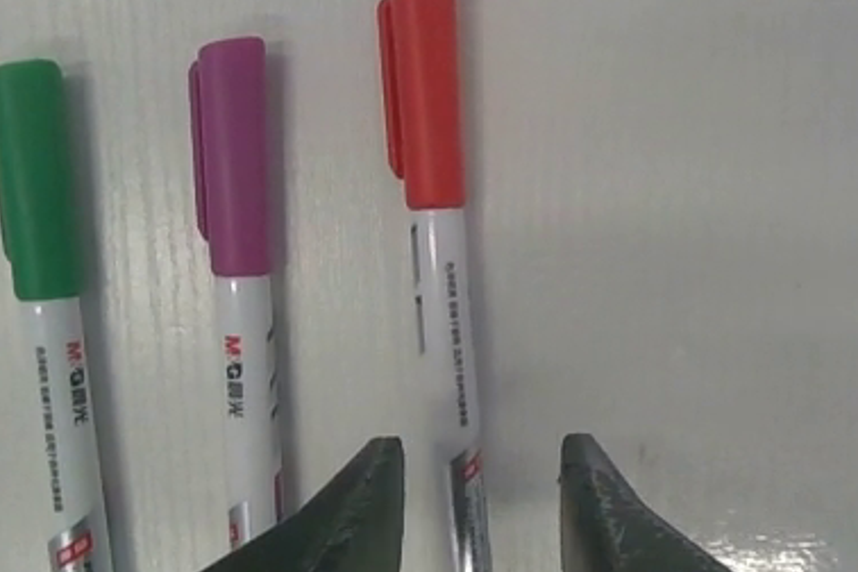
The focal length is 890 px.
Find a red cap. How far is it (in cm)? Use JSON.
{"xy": [421, 7], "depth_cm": 15.2}
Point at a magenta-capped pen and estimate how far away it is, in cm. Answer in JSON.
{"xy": [225, 80], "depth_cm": 15.3}
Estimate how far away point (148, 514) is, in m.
0.171
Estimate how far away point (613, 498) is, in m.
0.113
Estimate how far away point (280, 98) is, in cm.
16.3
